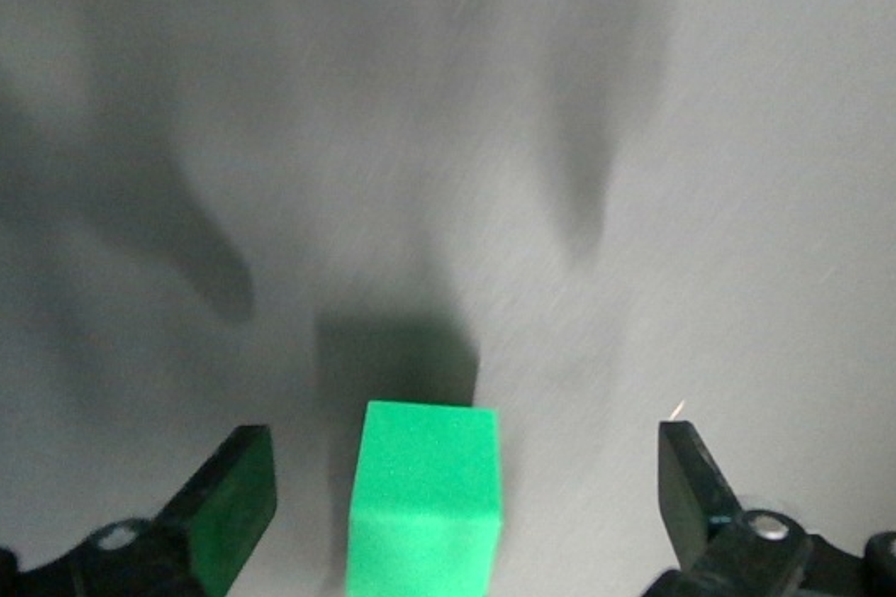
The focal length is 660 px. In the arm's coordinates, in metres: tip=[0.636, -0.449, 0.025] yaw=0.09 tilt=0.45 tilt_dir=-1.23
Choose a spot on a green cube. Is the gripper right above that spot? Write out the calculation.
Green cube: at (423, 499)
Where the gripper would land: (468, 466)
Offset right in the picture ≈ -0.011 m
Offset up in the picture ≈ 0.003 m
Picture right, in the arm's axes = (cos(yaw), sin(yaw)) = (cos(0.09), sin(0.09)) = (0.996, 0.090)
Picture up, in the arm's axes = (-sin(yaw), cos(yaw)) = (-0.090, 0.996)
Move = offset right · picture right + offset up · picture up = -0.011 · (0.996, 0.090) + 0.003 · (-0.090, 0.996) = (-0.011, 0.002) m
Goal = tip + move = (0.636, -0.449) + (-0.011, 0.002) = (0.625, -0.447) m
Length of the move = √((-0.011)² + 0.002²) = 0.011 m
Lined up (within 0.02 m)? 0.011 < 0.02, so yes
